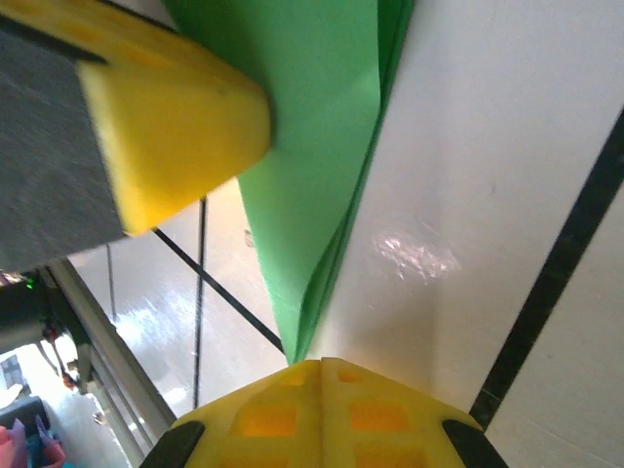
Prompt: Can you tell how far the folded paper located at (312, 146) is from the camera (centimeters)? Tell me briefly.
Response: I'd say 8.6cm.

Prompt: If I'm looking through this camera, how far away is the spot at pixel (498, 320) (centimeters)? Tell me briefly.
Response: Approximately 6.6cm.

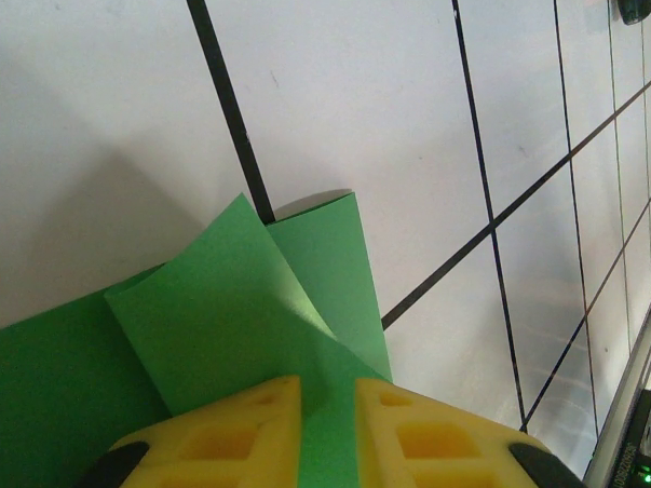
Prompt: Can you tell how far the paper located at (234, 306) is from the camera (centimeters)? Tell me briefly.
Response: I'd say 8.2cm.

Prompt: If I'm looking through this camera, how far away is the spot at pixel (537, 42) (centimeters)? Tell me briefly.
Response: Approximately 19.6cm.

